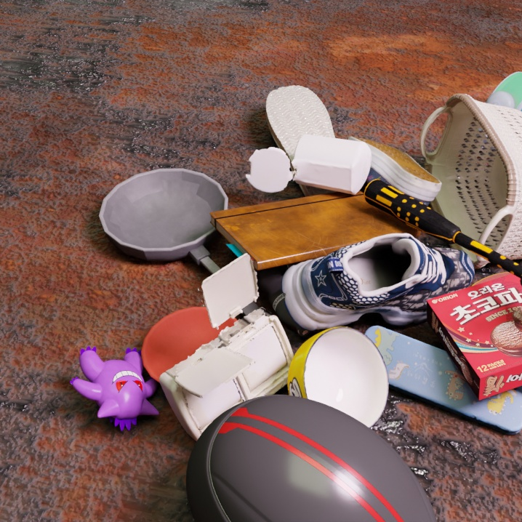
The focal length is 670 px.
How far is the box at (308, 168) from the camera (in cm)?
96.0
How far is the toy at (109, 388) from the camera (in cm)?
74.1
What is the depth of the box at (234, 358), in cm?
69.4
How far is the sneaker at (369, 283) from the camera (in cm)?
79.3
